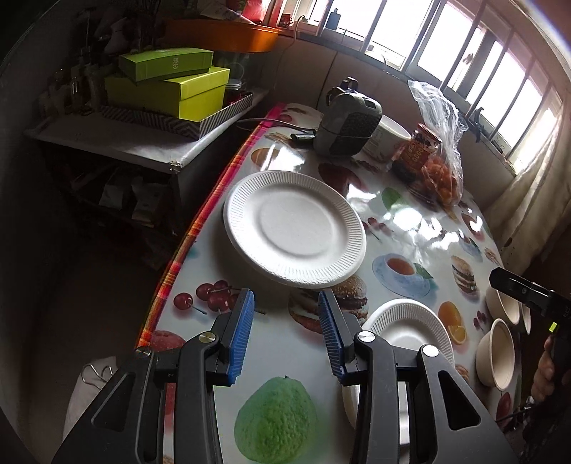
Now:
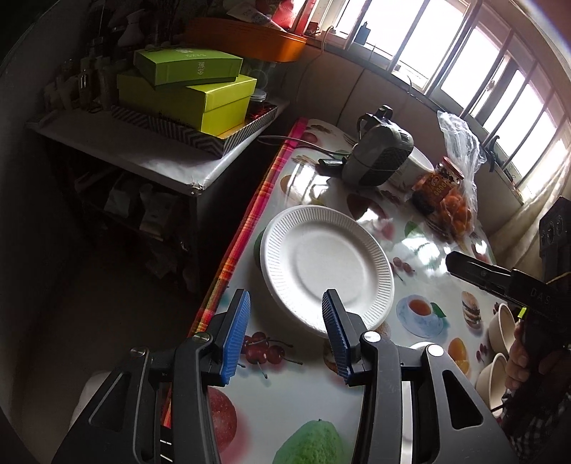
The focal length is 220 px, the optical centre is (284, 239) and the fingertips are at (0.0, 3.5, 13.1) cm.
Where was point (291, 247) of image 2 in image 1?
[256, 205]
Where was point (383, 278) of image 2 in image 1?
[353, 233]
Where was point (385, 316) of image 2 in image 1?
[355, 268]
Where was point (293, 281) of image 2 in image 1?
[257, 234]
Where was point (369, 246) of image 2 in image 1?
[339, 205]
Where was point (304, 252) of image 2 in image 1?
[270, 210]
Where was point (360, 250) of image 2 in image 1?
[330, 208]
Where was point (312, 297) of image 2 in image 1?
[276, 249]
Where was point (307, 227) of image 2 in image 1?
[274, 188]
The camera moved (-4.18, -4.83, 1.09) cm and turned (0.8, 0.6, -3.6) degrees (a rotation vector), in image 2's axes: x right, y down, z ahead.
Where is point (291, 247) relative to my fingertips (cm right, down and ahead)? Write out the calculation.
Same point in image 1: (256, 205)
Lens distortion: small
With the camera's turn undone = (256, 205) rotated by (-0.8, -0.6, 3.6) degrees = (256, 206)
Parallax in y = 206 - 247 = -41 px
Pixels from centre = 206 - 239 = -33 px
Depth = (focal length × move down - pixels from centre × move ahead) / parallax = (220 × (-4.83) - (-33) × 1.09) / (-41) = (-1062.6 - (-35.97)) / (-41) = -1026.63 / (-41) = 25.0 cm
Right of the camera = (x - centre x) × depth / focal length = (291 - 284) × 25.0 / 220 = 0.8 cm
Down from the camera = (y - centre y) × depth / focal length = (247 - 239) × 25.0 / 220 = 0.9 cm
From the fingertips = (right, down, depth) - fingertips = (0.8, 0.9, 25.0) - (0.0, 3.5, 13.1) = (0.8, -2.6, 11.9) cm
Is that point where the fingertips would close? no
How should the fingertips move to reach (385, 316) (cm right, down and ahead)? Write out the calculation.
Same point in image 1: (355, 268)
Lens distortion: too large to triangulate
Depth ≈ 22.3 cm
Right of the camera ≈ 11.7 cm
Down from the camera ≈ 8.9 cm
From the fingertips = (right, down, depth) - fingertips = (11.7, 8.9, 22.3) - (0.0, 3.5, 13.1) = (11.7, 5.4, 9.2) cm
Is that point where the fingertips would close? no
